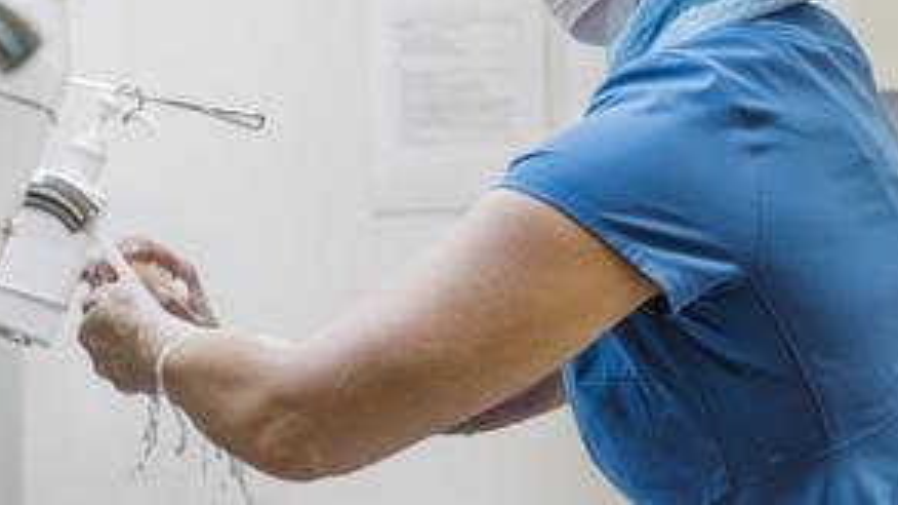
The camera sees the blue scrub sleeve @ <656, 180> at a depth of 147 centimeters.
